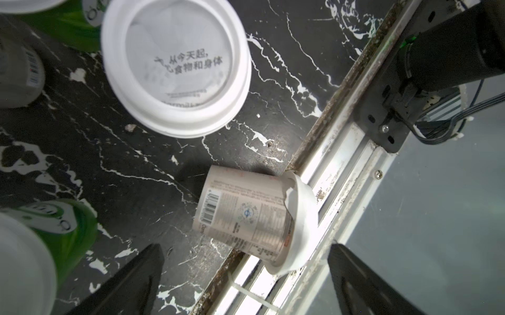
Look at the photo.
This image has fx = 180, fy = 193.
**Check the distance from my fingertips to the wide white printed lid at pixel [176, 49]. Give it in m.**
0.105 meters

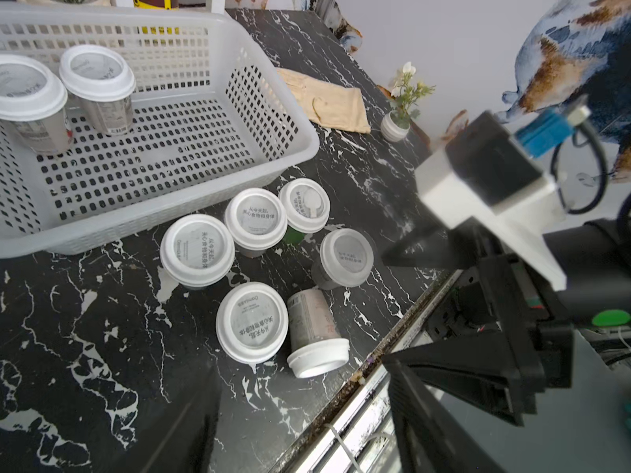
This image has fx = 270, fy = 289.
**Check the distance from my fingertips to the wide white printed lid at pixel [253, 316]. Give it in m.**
0.181 meters

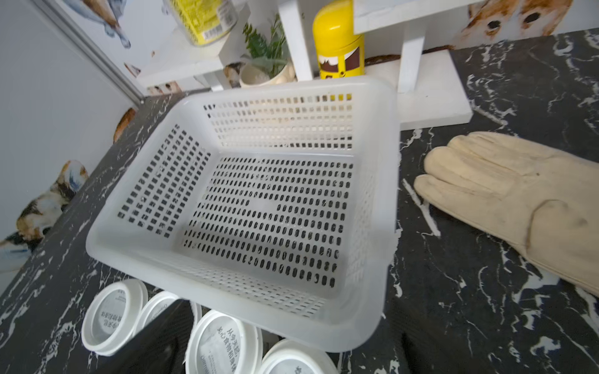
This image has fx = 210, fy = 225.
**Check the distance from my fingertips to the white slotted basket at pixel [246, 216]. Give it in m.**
0.245 meters

